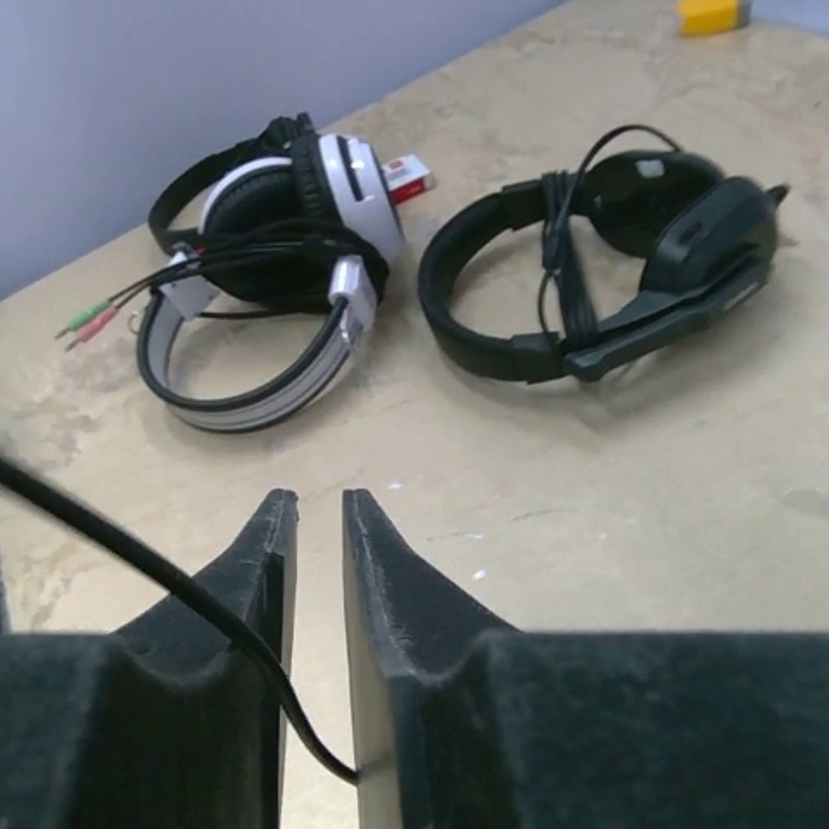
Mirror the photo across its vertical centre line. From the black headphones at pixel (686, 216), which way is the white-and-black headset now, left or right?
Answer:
right
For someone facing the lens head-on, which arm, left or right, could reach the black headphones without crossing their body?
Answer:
left
